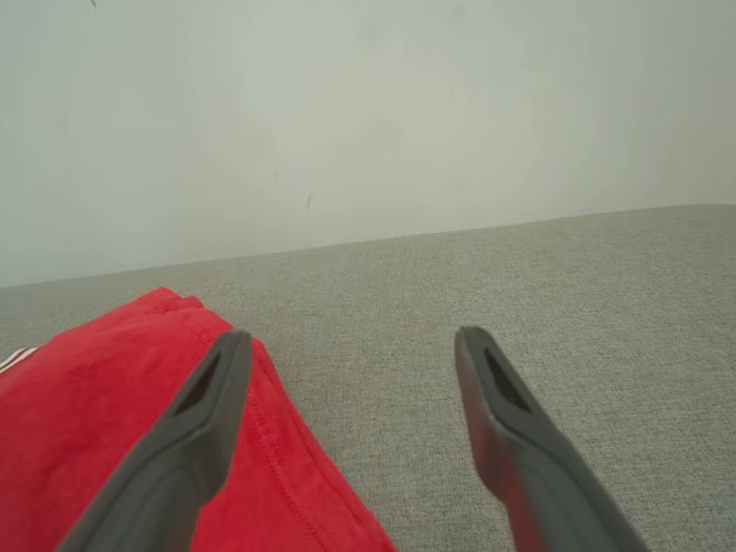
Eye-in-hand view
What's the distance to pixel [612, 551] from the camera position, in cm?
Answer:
6.4
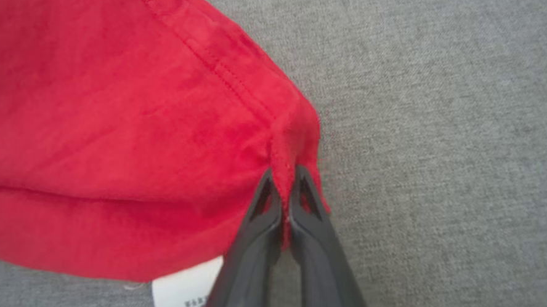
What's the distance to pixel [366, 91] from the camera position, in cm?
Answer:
10.7
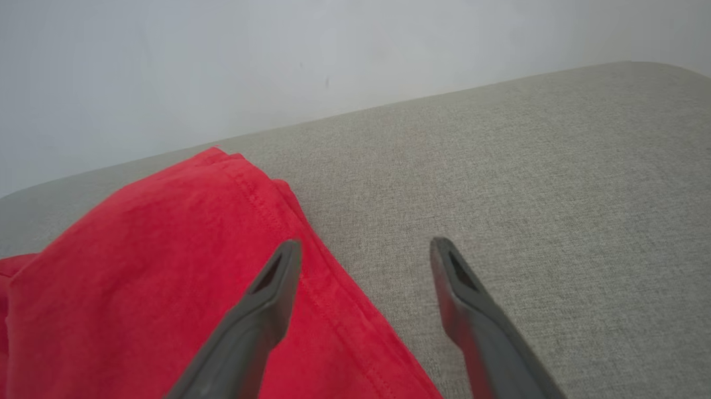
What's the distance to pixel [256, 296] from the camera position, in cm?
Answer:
8.3
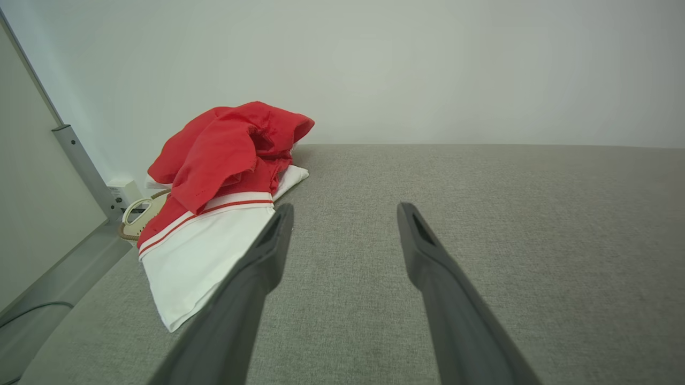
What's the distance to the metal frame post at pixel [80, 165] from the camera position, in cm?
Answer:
67.9
